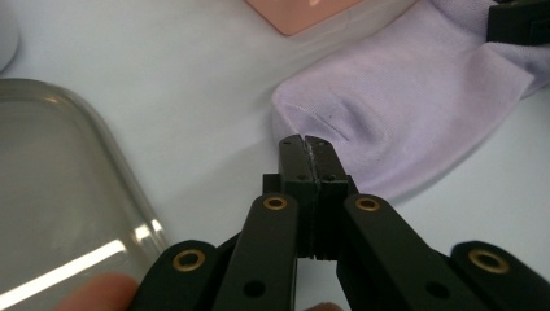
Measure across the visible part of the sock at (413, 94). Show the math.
Physical size ~ 8.0 cm
Edges: (378, 34), (454, 162)
Apparent size = sqrt((454 - 378)**2 + (162 - 34)**2) = 149 px
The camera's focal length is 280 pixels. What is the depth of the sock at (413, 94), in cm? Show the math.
Depth = focal length * physical size / apparent size = 280 * 8.0 / 149 = 15.0 cm
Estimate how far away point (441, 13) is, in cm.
16.4
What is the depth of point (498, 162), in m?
0.137
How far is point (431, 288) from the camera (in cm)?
4.9
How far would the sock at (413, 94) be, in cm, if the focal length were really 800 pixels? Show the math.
Depth = focal length * physical size / apparent size = 800 * 8.0 / 149 = 43.0 cm
